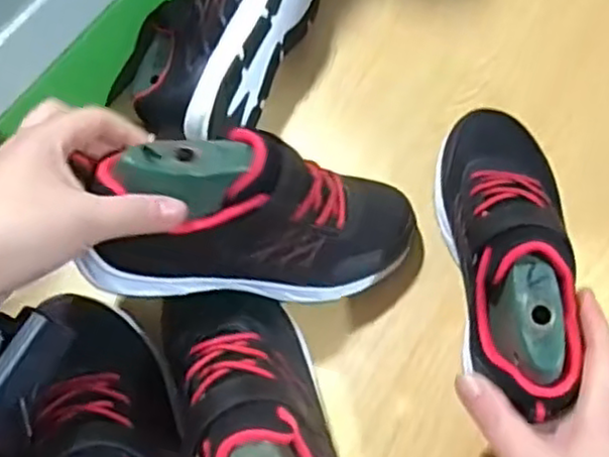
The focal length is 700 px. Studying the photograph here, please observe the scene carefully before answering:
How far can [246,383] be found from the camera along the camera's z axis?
405 mm

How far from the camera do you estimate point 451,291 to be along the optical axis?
507mm

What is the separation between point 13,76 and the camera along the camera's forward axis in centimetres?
49.3

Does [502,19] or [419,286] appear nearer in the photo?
[419,286]

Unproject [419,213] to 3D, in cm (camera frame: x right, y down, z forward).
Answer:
(9.0, -1.2, 53.1)

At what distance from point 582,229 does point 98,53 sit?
0.396 m

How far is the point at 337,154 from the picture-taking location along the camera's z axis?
1.848 ft

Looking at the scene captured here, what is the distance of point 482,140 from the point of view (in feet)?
1.655

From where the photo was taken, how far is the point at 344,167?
0.558 metres

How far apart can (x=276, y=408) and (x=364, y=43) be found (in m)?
0.341

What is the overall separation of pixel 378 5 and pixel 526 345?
0.352 metres

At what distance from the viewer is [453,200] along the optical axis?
491mm

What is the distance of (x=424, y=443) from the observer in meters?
0.469

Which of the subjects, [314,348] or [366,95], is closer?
[314,348]

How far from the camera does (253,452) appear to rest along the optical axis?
0.377 metres

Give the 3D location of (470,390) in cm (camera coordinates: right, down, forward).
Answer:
(9.9, 9.5, 40.9)

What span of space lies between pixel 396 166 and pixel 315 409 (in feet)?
0.678

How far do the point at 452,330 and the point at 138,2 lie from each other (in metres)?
0.357

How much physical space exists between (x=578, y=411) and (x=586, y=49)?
0.327m

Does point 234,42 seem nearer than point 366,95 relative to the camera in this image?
Yes

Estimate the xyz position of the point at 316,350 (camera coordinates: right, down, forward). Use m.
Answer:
(0.010, 0.085, 0.495)
